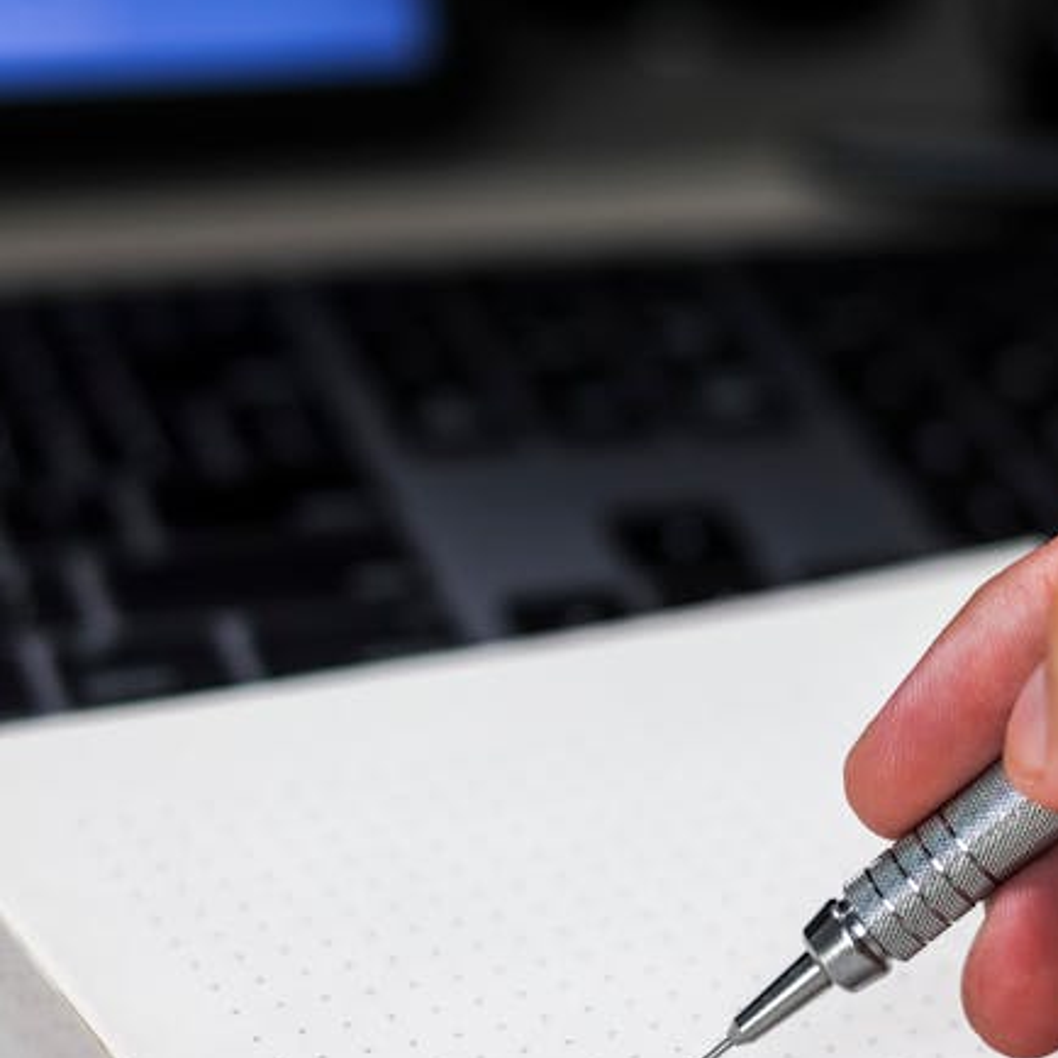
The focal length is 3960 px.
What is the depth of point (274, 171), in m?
0.61
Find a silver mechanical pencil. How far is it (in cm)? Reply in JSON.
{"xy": [908, 900], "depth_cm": 37.5}
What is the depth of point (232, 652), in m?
0.45
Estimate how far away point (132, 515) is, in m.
0.48
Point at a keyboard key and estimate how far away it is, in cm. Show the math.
Position in the image: (259, 574)
Edge pixels: (108, 583), (410, 561)
Size in the image = sqrt((410 - 108)^2 + (583 - 561)^2) = 303 px
True size: about 3.6 cm
Distance from the camera = focal length * true size / size in the image = 3960 * 3.6 / 303 = 47.0 cm
